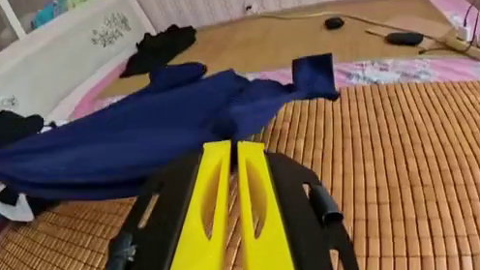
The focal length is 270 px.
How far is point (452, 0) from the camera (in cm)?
109.0
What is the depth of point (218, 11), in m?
1.872
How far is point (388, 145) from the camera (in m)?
0.569
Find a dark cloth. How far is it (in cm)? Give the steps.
Location: (153, 51)
Edge pixels: (128, 61), (195, 34)
Size in the image = √((195 - 128)² + (61 - 34)²) = 72 px
True size ≈ 47.6 cm
Distance from the camera = focal length × true size / size in the image = 270 × 47.6 / 72 = 178.5 cm
